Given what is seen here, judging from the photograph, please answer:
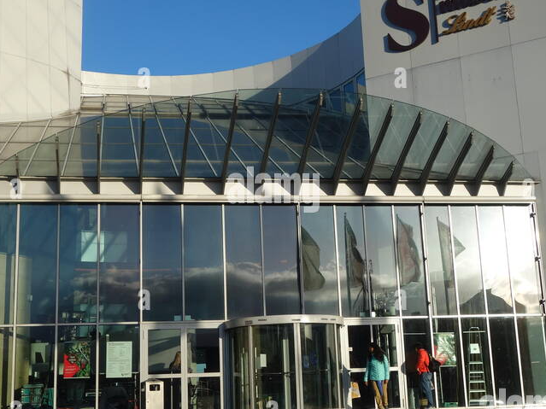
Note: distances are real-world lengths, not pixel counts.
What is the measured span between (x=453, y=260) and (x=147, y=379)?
8.74 meters

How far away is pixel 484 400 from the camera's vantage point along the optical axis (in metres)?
20.8

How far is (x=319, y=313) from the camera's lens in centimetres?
2022

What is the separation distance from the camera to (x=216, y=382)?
63.5 ft

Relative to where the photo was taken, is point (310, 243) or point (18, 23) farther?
point (18, 23)

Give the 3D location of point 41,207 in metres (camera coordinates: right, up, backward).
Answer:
(-5.72, -0.07, -19.98)

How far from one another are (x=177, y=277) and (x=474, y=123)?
12045 millimetres

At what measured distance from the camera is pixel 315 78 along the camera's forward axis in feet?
121

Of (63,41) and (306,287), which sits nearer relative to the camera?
(306,287)

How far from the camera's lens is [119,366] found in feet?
62.7

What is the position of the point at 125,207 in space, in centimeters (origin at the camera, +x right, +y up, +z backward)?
(-373, -9, -2040)

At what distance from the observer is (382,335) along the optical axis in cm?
2084

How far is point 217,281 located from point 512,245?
8388 mm

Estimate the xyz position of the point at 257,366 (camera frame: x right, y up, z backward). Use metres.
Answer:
(-0.34, -3.62, -17.94)

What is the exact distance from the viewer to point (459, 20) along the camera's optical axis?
27.9 m

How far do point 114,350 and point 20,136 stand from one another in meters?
7.33

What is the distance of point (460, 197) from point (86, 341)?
1068 cm

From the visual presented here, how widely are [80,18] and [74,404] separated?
1830 cm

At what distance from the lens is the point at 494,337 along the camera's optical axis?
21536 mm

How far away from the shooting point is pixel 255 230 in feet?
68.3

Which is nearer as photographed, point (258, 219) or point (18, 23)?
point (258, 219)
